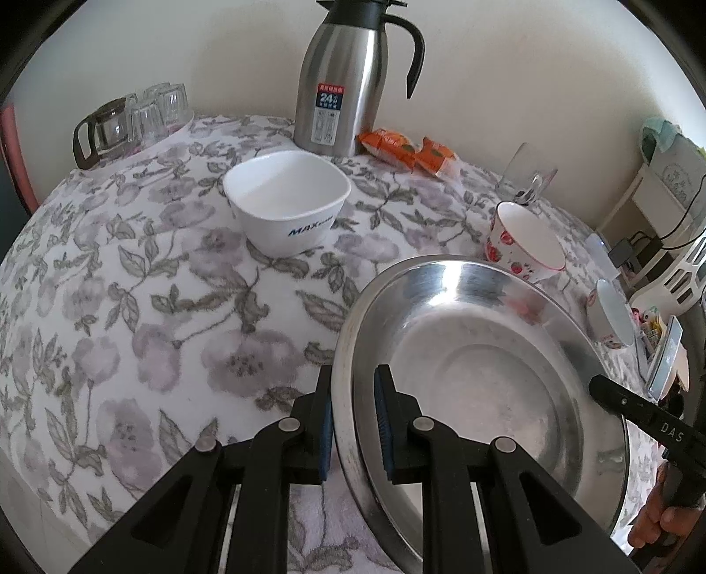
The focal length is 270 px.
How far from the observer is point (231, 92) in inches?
15.66

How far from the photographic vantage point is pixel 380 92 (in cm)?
31.2

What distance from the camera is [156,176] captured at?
290mm

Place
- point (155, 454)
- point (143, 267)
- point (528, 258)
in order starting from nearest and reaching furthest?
1. point (155, 454)
2. point (143, 267)
3. point (528, 258)

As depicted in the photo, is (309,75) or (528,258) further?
(309,75)

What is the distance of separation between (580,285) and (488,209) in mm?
213

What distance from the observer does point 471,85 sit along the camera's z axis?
1.177 ft

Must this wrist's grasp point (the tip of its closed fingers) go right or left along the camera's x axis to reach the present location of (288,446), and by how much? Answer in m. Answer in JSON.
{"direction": "left", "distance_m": 0.018}

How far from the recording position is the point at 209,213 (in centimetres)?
26.4

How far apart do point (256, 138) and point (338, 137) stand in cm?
14.7

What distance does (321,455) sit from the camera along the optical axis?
7.1cm

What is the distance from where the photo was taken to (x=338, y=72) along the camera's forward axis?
26.2cm

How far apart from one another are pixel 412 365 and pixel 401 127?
504mm

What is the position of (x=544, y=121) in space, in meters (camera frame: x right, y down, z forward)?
(0.413, -0.392, 0.370)

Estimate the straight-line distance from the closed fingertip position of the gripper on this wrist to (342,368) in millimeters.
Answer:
27

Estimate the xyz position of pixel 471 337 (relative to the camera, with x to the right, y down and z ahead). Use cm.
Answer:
(8.8, 2.4, 18.4)

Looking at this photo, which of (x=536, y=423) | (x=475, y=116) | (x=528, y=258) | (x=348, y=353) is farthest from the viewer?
(x=475, y=116)

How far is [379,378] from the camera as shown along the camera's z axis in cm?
10.7

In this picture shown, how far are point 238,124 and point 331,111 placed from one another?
0.738 feet

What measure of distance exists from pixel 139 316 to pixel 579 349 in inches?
15.45

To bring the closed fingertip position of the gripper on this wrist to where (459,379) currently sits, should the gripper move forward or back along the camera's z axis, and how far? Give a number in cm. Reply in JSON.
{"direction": "forward", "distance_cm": 3.4}

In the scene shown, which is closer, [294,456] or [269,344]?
[294,456]

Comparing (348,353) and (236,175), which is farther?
(236,175)

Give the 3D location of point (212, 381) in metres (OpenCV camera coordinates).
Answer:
(-0.105, 0.058, 0.179)

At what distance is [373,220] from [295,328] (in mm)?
162

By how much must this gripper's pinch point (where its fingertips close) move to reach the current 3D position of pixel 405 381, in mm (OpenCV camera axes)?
(31, 10, 19)

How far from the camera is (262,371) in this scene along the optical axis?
19.2 cm
